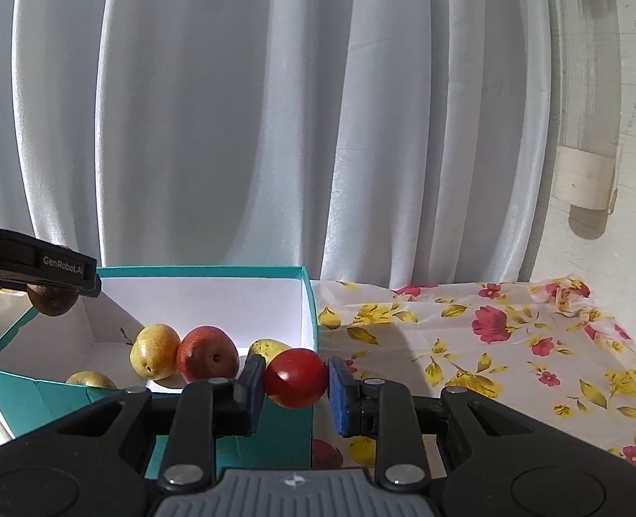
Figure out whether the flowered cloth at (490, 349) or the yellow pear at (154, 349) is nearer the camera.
the yellow pear
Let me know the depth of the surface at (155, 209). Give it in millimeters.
about 499 mm
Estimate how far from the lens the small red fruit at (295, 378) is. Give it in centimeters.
about 12.5 cm
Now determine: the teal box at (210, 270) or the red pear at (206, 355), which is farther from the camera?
the teal box
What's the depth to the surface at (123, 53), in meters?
about 0.382 m
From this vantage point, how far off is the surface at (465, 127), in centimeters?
about 53.2 cm
